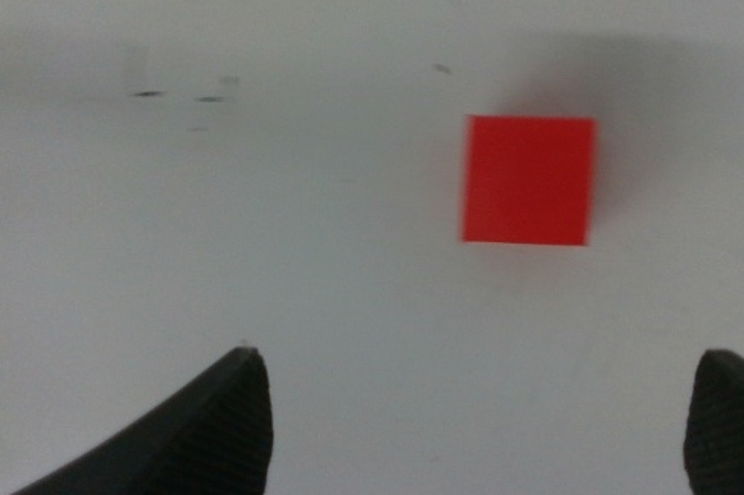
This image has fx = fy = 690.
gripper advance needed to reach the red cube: 15.7 cm
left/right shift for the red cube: right 2.7 cm
